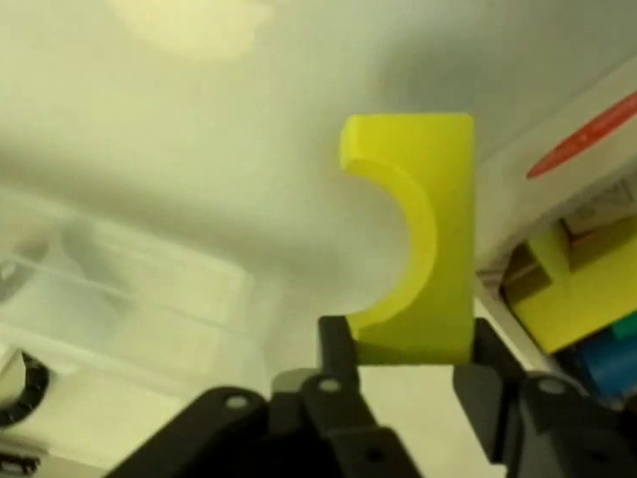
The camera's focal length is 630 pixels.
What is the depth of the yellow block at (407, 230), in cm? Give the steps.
Physical span ≈ 6.2 cm
Edge pixels: (406, 114), (410, 365)
Span in the image = √((410 − 406)² + (365 − 114)²) = 251 px
Distance = focal length × physical span / span in the image = 630 × 6.2 / 251 = 15.6 cm
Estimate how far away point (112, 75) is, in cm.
24.8
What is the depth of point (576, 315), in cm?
23.7
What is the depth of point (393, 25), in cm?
23.4
